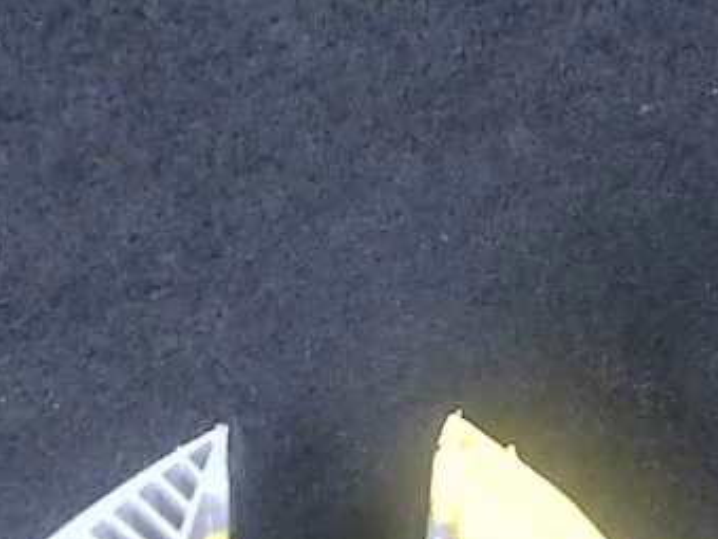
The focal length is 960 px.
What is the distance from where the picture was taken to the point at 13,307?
130 millimetres

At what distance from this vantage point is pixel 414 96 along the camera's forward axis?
0.466 ft

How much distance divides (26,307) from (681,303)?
0.322 feet

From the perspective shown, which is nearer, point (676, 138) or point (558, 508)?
point (558, 508)

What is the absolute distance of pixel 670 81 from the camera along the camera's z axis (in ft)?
0.496

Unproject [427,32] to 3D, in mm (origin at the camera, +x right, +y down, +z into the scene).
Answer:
(10, -34, 142)

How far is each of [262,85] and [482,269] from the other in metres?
0.042

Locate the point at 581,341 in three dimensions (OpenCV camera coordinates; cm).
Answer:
(3.4, 1.1, 14.8)

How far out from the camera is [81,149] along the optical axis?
13.2 cm

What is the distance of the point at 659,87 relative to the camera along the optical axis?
15.1 cm

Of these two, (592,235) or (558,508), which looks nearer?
(558,508)

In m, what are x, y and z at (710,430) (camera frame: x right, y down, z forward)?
(0.056, 0.026, 0.153)

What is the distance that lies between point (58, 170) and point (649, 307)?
9.1 centimetres

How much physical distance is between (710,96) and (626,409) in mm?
50

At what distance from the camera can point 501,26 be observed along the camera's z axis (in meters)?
0.145

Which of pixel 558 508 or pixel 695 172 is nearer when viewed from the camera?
pixel 558 508

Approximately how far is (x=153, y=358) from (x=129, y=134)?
0.102 feet

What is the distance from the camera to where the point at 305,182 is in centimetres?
13.9

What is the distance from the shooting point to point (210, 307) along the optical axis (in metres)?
0.136

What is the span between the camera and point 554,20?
0.147 metres
